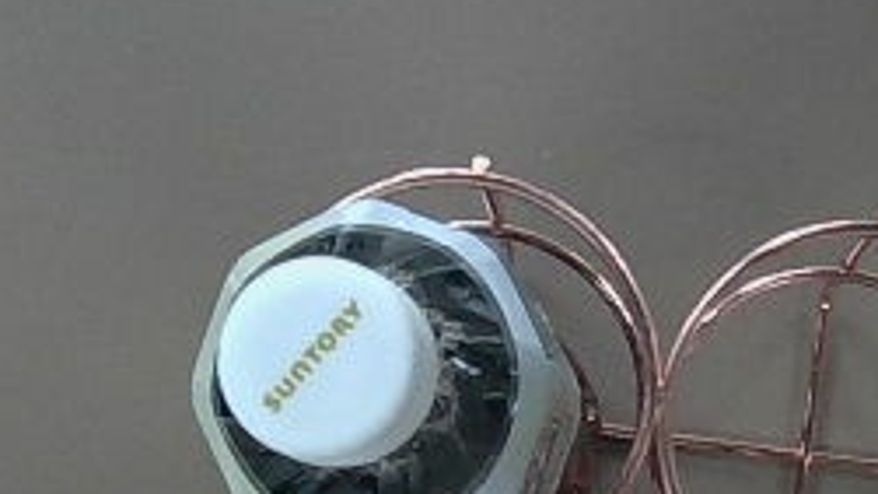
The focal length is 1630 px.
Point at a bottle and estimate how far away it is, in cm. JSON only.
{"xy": [390, 401], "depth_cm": 24.4}
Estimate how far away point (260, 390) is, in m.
0.24
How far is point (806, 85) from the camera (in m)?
0.46
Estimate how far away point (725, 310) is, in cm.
44.9
